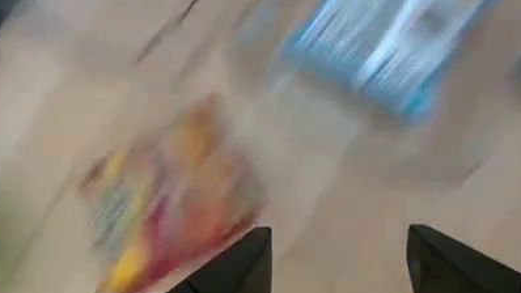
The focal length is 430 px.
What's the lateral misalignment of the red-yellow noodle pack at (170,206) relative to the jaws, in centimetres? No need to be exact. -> Measured left/right from the fingertips, the red-yellow noodle pack at (170,206) sits 9 centimetres left.
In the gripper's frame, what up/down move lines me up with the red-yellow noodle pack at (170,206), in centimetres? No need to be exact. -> The gripper's vertical error to the red-yellow noodle pack at (170,206), expressed in its own frame, is 6 centimetres down.
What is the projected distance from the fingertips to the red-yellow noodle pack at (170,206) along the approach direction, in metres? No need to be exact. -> In the gripper's forward direction, the gap from the tips to the red-yellow noodle pack at (170,206) measures 0.14 metres.
